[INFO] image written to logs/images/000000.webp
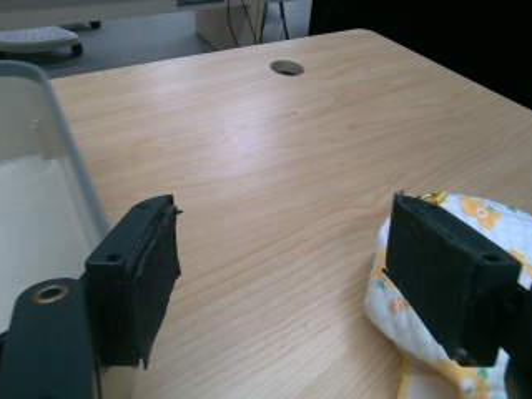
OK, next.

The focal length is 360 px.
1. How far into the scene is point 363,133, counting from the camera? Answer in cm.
Maybe 41.4 centimeters.
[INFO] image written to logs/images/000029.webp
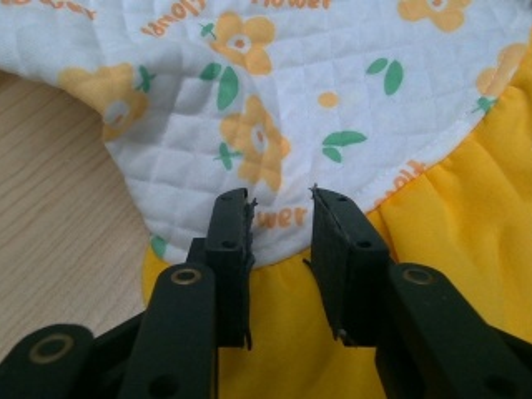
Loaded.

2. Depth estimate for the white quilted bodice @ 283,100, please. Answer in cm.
Approximately 12.8 centimeters.
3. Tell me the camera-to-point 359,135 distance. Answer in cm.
Roughly 12.3 centimeters.
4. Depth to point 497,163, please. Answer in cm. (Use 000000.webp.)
Maybe 40.4 centimeters.
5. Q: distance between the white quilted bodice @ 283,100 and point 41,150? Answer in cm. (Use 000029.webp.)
It comes to 8.9 centimeters.
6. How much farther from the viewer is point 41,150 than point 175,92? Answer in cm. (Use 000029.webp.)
I'd say 2.5 centimeters.
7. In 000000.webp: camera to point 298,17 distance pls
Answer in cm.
The camera is 187.6 centimeters from point 298,17.
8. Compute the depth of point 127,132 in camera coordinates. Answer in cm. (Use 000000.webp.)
Roughly 36.1 centimeters from the viewpoint.
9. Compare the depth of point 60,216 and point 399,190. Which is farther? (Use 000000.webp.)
That's point 399,190.
